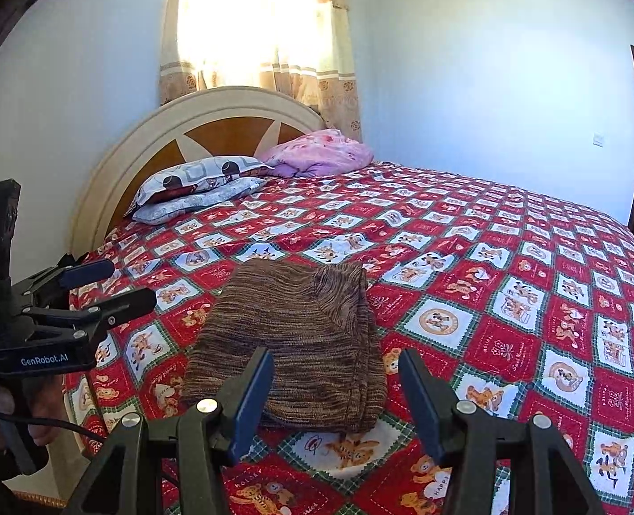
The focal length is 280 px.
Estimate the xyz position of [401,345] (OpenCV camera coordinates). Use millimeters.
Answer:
(96, 99, 290)

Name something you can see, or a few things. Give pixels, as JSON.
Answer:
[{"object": "curtained window", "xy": [261, 31]}]

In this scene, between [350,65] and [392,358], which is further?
[350,65]

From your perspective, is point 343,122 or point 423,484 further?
point 343,122

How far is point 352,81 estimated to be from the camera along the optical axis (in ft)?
6.06

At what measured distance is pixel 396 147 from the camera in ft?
7.76

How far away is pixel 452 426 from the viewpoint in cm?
6.5

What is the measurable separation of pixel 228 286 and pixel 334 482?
256 mm

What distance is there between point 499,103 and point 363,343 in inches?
93.02

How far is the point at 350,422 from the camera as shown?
200mm

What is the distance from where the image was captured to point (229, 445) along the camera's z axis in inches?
2.50

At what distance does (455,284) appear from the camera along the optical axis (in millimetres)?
389

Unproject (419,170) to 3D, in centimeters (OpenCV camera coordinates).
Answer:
(56.2, -49.5, 140.9)

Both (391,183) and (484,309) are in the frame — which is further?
(391,183)

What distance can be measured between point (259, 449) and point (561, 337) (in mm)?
398

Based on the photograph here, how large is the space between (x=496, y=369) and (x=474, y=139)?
2260 millimetres

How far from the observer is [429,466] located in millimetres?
163

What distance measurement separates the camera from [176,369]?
0.27 metres
